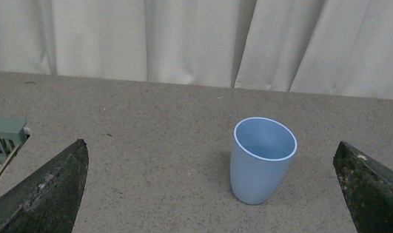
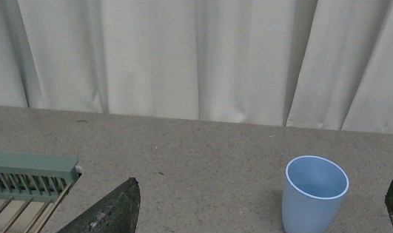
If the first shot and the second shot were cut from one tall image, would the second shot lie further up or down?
Up
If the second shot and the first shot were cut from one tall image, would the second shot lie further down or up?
Up
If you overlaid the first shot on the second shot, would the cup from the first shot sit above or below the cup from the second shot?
Above
